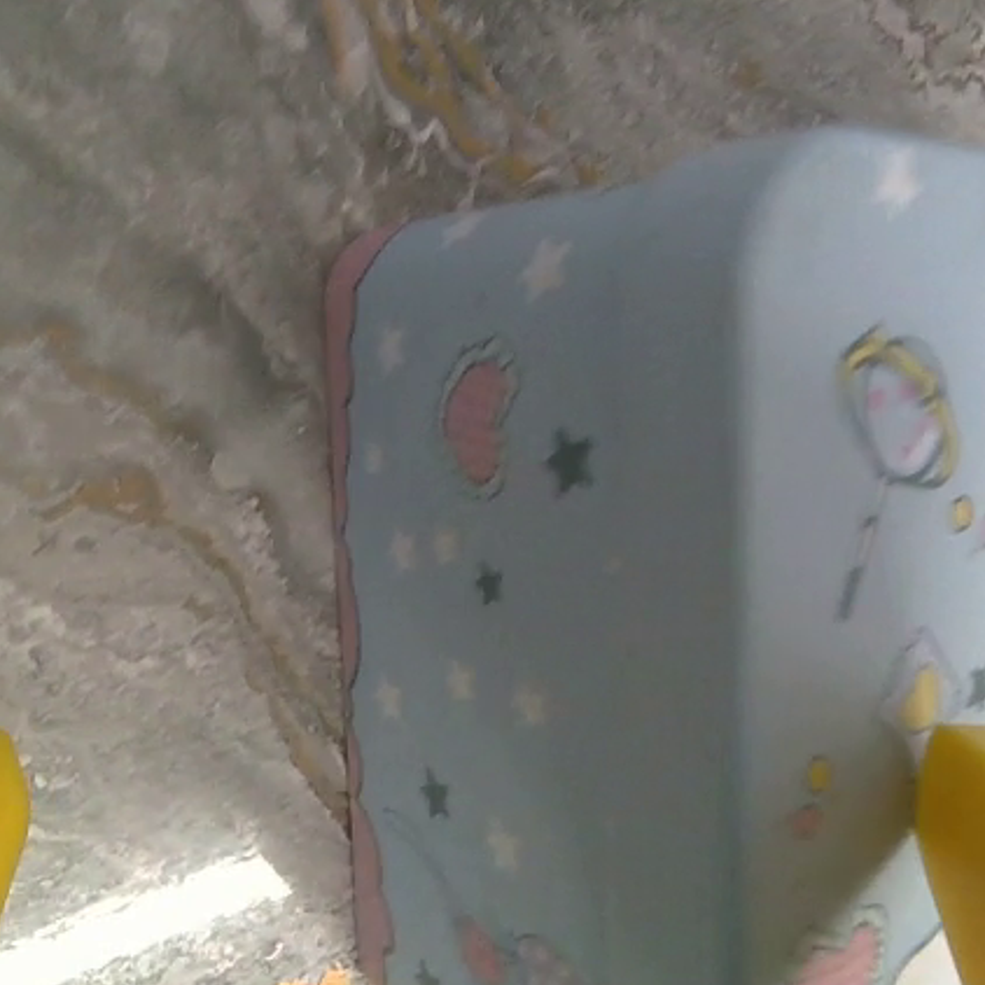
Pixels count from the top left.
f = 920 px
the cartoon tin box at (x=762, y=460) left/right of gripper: right
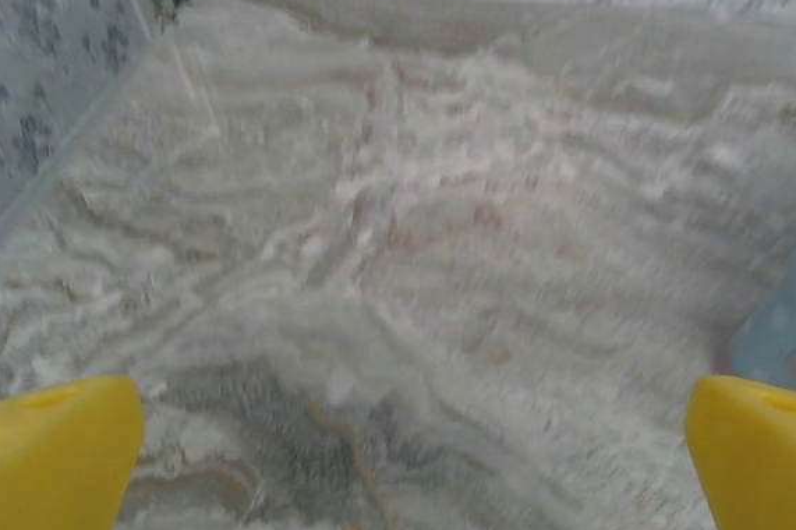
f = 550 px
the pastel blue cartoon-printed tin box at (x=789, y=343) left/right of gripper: right
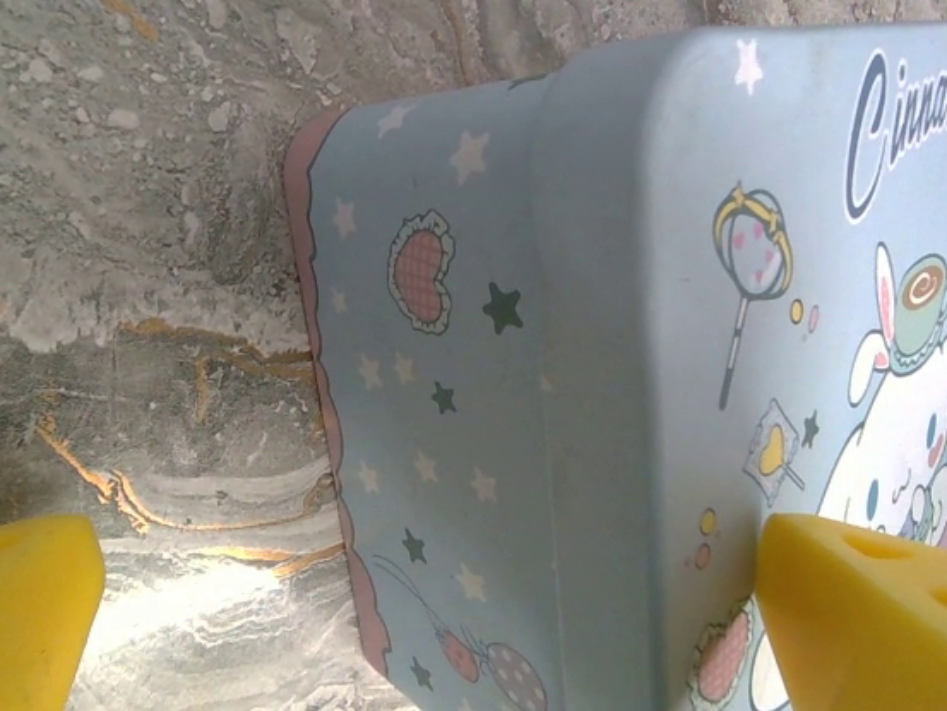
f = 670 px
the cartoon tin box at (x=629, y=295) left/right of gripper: right
